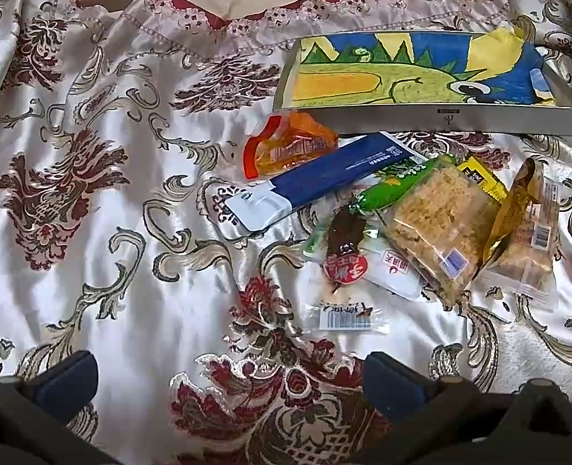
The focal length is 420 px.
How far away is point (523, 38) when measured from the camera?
50.9cm

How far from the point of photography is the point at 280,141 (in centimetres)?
37.2

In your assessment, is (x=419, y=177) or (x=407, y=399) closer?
(x=407, y=399)

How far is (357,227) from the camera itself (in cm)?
31.2

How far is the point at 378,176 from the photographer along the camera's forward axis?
35.4 centimetres

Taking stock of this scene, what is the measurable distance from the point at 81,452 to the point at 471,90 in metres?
0.550

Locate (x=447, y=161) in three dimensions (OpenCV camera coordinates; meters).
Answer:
(0.138, -0.060, 0.331)

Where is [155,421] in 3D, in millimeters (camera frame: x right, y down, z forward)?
(-71, 106, 205)

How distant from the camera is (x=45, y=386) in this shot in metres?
0.090

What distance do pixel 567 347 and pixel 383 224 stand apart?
0.164 metres

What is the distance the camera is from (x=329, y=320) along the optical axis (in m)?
0.255

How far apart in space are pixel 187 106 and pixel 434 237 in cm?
38.9

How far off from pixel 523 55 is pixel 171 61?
0.543 meters

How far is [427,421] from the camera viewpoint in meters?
0.076

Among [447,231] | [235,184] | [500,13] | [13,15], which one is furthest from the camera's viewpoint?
[500,13]

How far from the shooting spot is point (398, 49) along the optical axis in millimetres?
575

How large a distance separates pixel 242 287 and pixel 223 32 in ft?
1.786

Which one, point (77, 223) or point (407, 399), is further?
point (77, 223)

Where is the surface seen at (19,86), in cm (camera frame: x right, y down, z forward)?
(-34.7, -20.4, 44.5)

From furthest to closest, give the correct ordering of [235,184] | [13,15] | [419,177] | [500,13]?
1. [500,13]
2. [13,15]
3. [235,184]
4. [419,177]

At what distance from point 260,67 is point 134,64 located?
18.4 centimetres

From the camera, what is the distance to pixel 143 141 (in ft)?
1.372

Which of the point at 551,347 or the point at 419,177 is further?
the point at 419,177
